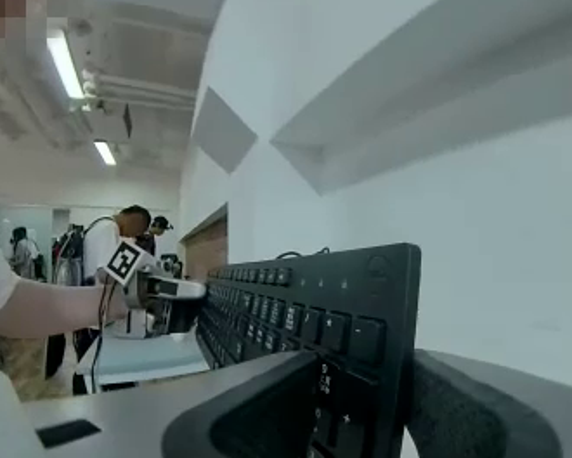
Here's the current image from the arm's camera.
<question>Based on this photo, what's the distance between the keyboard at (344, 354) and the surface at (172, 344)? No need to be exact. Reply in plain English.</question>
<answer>1291 mm or so.</answer>
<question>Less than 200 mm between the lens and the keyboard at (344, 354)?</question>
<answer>yes</answer>
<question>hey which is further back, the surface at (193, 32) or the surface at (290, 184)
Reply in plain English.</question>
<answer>The surface at (193, 32) is more distant.</answer>
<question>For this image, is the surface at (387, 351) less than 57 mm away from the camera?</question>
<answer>no</answer>
